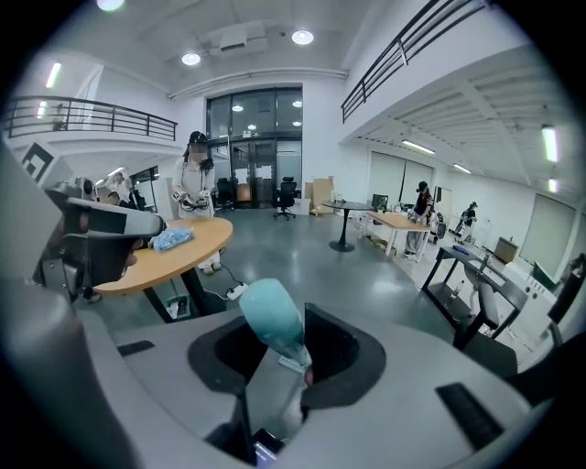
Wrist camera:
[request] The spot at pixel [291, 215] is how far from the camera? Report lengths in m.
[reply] 3.94 meters
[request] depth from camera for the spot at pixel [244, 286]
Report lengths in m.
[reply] 1.35 meters
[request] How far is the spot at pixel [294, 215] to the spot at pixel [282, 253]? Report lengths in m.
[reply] 2.02 meters
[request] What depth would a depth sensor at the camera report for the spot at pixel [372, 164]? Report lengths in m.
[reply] 4.28 meters
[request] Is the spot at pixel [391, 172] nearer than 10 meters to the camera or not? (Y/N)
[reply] Y
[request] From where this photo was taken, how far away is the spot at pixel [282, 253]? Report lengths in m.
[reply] 2.04 meters
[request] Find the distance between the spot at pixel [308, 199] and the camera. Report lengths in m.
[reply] 4.05 meters
